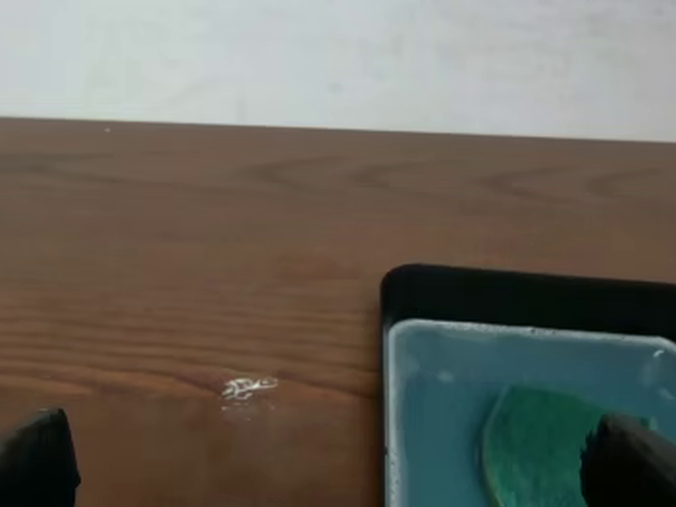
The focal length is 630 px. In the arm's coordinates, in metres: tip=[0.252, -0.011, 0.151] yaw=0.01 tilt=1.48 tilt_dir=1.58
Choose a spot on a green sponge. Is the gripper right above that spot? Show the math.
Green sponge: pixel (540, 423)
Where the gripper would land: below the image
Error right in the image: about 0.097 m
Error up in the image: about 0.122 m
Image right, in the arm's axes = (cos(yaw), sin(yaw)) = (cos(0.01), sin(0.01)) = (1.000, 0.010)
Image up, in the arm's axes = (-sin(yaw), cos(yaw)) = (-0.010, 1.000)
Move = error right * image right + error up * image up = 0.097 * (1.000, 0.010) + 0.122 * (-0.010, 1.000) = (0.096, 0.123) m
Target = tip + move = (0.252, -0.011) + (0.096, 0.123) = (0.348, 0.112) m
Length of the move = sqrt(0.096^2 + 0.123^2) = 0.156 m
Lined up (within 0.02 m)? 0.156 >= 0.02, so no
